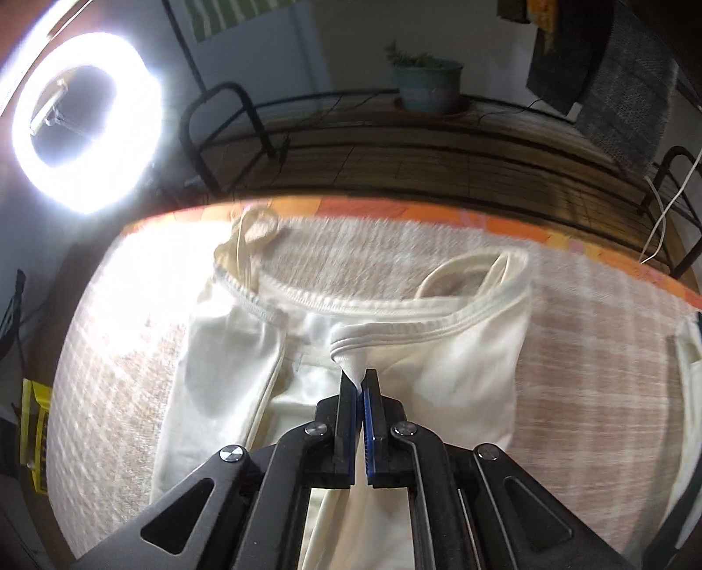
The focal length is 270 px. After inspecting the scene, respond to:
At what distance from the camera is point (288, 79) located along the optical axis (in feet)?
2.682

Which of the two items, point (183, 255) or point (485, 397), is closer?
point (485, 397)

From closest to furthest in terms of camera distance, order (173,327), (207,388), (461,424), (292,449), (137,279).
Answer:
(292,449), (461,424), (207,388), (173,327), (137,279)

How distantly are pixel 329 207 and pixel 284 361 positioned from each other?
0.133 m

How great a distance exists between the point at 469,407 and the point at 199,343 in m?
0.164

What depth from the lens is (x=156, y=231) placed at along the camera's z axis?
0.296 m

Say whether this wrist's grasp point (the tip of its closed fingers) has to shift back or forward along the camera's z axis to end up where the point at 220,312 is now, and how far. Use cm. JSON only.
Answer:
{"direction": "forward", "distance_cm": 3.1}

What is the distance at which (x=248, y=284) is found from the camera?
0.184 m

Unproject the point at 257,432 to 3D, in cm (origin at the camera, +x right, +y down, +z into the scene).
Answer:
(-5.4, 7.3, 13.2)

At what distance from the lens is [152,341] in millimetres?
195

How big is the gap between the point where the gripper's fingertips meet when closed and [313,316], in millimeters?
51

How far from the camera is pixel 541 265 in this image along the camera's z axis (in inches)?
5.98

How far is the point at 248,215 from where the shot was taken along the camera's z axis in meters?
0.207

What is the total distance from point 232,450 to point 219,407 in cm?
9.3

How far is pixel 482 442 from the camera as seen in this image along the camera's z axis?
0.359 feet

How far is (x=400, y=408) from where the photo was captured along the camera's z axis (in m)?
0.094

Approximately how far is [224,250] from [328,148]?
754 millimetres

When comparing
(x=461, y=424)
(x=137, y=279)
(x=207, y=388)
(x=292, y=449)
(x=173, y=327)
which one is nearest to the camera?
(x=292, y=449)

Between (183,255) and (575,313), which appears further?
(183,255)

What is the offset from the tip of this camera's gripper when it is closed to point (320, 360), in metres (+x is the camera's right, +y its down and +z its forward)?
(-0.020, -0.004, 0.018)

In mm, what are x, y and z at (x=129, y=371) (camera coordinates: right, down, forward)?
(-214, 66, 184)

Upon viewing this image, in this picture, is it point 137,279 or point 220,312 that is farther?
point 137,279

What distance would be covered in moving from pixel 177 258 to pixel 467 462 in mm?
306

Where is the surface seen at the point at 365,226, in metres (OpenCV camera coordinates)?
(0.009, -0.057, 0.196)

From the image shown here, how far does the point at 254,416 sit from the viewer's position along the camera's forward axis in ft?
0.438

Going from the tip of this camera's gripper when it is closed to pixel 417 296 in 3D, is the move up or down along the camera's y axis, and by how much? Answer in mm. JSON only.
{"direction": "up", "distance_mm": 40}

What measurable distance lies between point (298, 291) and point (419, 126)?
1.511ft
